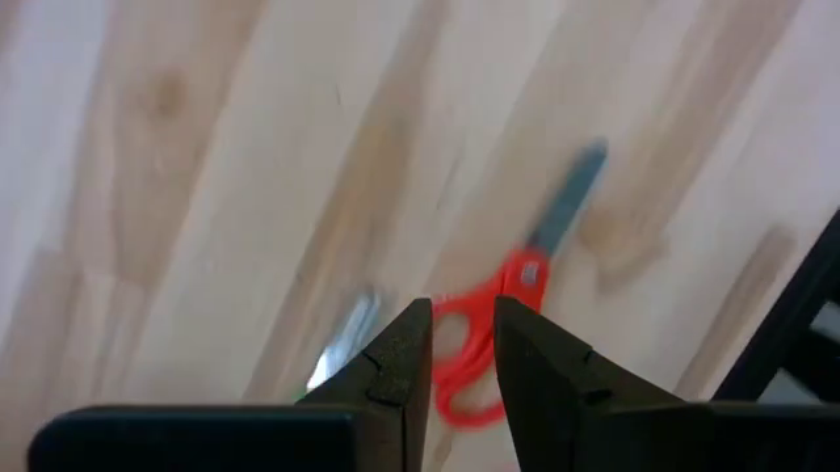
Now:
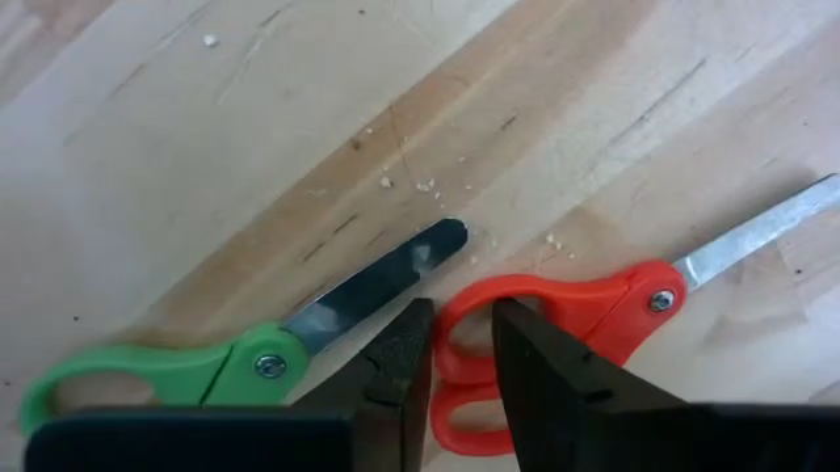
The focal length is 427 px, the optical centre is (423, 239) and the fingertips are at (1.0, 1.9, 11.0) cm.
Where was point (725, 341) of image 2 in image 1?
[609, 289]
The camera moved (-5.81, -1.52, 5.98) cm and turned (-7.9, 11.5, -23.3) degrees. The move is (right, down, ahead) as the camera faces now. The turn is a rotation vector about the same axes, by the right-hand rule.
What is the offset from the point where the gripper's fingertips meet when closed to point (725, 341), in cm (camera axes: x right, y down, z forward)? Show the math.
Match in image 1: (609, 289)
Lens distortion: small
Without the rotation = (609, 289) rotated by (7.9, -11.5, 23.3) degrees = (494, 278)
Shift in x = 494 - 725 = -231 px
Pixels from centre = 494 - 423 = 71 px
Depth = (focal length * move right - pixels from centre * move ahead) / shift = (427 * (-5.81) - 71 * 5.98) / (-231) = (-2480.87 - 424.58) / (-231) = -2905.45 / (-231) = 12.6 cm
Right of the camera = (x - centre x) * depth / focal length = (725 - 423) * 12.6 / 427 = 8.9 cm
Down from the camera = (y - centre y) * depth / focal length = (341 - 239) * 12.6 / 427 = 3.0 cm
From the fingertips = (right, down, depth) - fingertips = (8.9, 3.0, 12.6) - (1.0, 1.9, 11.0) = (7.9, 1.1, 1.6) cm
Is that point where the fingertips would close? no
